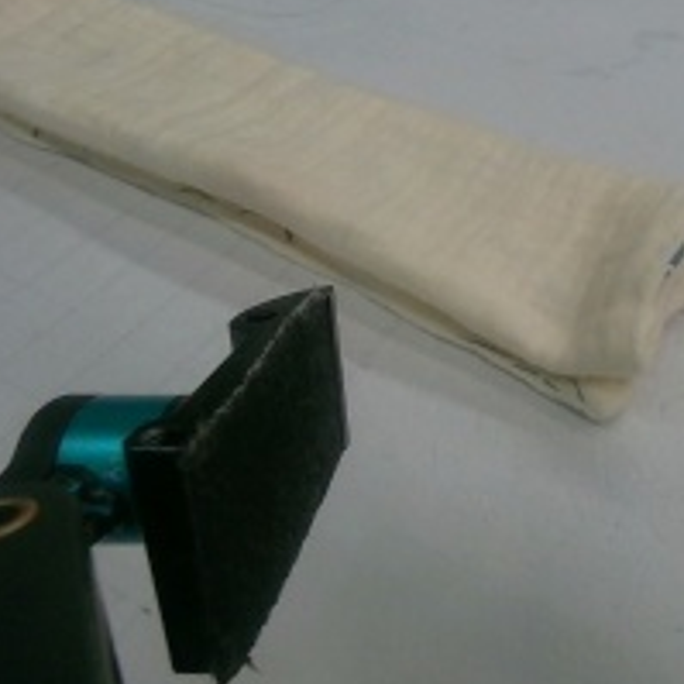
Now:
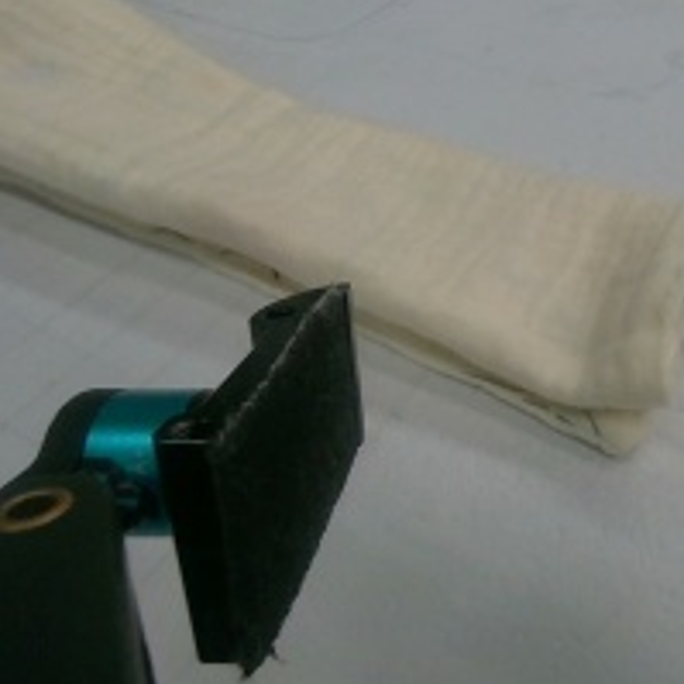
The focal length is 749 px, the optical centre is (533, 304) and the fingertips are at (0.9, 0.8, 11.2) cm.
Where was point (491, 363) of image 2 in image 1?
[484, 329]
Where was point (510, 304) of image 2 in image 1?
[505, 274]
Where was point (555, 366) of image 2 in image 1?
[543, 334]
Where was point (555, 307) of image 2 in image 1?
[546, 279]
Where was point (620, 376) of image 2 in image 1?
[601, 345]
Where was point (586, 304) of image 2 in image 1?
[576, 277]
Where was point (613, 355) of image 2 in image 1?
[596, 326]
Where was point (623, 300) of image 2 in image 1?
[609, 274]
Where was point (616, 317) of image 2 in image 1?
[601, 290]
